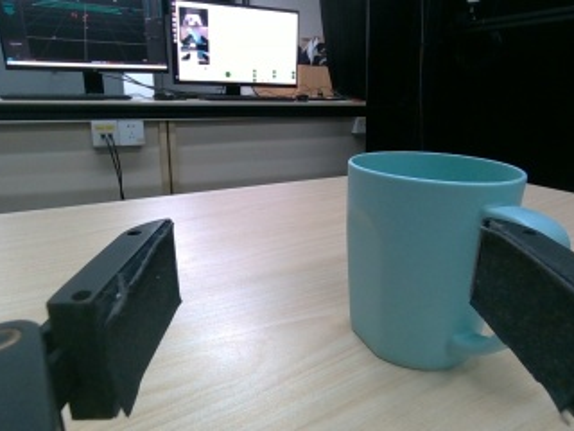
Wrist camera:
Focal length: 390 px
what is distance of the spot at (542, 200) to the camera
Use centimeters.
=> About 52.4 cm.
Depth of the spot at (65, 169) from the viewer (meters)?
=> The camera is 1.254 m from the spot at (65, 169).
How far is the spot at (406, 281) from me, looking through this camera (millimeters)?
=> About 186 mm from the camera.
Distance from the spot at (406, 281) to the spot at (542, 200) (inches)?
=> 17.7 in
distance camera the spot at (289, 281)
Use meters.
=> Approximately 0.292 m.
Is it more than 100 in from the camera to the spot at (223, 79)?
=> No.
